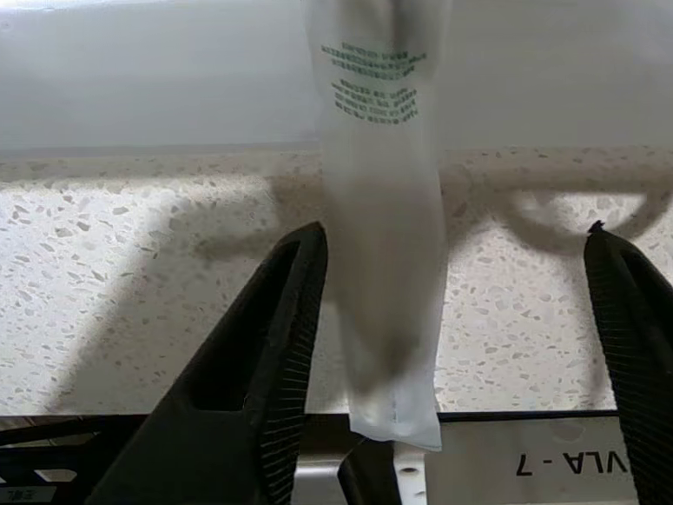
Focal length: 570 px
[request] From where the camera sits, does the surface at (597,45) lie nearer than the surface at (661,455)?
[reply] no
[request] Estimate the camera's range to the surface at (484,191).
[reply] 0.161 meters
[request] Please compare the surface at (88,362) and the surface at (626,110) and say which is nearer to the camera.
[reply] the surface at (626,110)
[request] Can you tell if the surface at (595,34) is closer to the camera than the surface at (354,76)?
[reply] no
